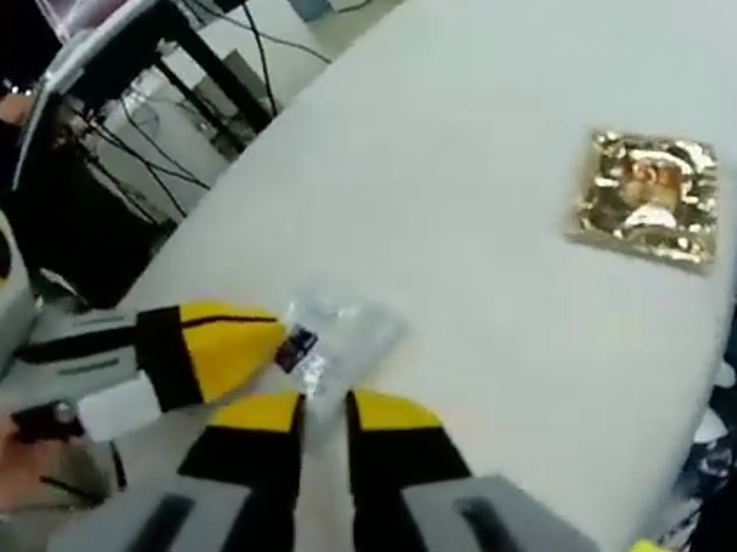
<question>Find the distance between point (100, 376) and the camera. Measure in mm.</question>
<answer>101 millimeters.</answer>
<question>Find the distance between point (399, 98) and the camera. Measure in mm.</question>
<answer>233 millimeters.</answer>
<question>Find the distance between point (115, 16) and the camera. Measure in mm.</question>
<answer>190 millimeters.</answer>
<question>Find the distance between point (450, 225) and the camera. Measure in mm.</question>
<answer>159 millimeters.</answer>
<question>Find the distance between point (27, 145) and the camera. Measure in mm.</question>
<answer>221 millimeters.</answer>
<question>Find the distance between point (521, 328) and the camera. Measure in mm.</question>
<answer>121 millimeters.</answer>
